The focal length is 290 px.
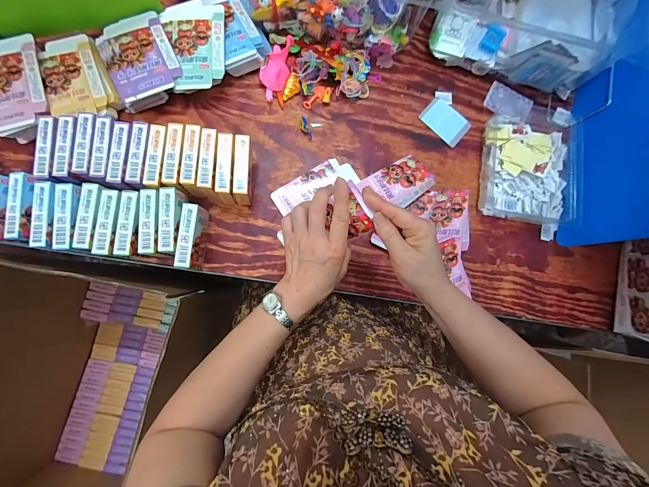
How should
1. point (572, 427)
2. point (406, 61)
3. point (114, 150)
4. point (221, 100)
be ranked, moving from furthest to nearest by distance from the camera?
point (406, 61) → point (221, 100) → point (114, 150) → point (572, 427)

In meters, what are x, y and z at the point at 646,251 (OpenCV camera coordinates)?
(0.572, 0.015, 0.516)

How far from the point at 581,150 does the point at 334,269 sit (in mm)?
521

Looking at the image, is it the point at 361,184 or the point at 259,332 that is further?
the point at 361,184

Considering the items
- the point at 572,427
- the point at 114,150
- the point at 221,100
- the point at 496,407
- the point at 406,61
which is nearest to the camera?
the point at 496,407

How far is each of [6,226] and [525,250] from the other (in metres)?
0.812

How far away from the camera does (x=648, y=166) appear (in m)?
0.397

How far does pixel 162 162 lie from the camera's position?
422mm

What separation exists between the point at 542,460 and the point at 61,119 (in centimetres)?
65.7

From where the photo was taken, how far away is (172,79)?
1.537 ft

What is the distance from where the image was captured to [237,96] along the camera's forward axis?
515 mm

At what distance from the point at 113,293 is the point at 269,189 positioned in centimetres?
55.6

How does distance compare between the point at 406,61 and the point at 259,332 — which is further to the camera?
the point at 406,61

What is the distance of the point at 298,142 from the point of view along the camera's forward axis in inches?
20.40

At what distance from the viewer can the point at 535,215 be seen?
521 millimetres

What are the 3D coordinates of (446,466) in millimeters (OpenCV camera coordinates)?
(83, 151, 197)

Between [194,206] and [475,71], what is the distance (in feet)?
1.919

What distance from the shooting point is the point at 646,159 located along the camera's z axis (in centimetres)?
40.1

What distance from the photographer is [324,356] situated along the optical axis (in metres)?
0.378

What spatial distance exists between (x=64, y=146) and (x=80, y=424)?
81.3 centimetres

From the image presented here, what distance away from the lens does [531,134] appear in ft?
1.751

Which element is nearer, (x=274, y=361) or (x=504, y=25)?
(x=274, y=361)

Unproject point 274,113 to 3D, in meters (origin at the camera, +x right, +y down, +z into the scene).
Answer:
(-0.090, -0.234, 0.523)
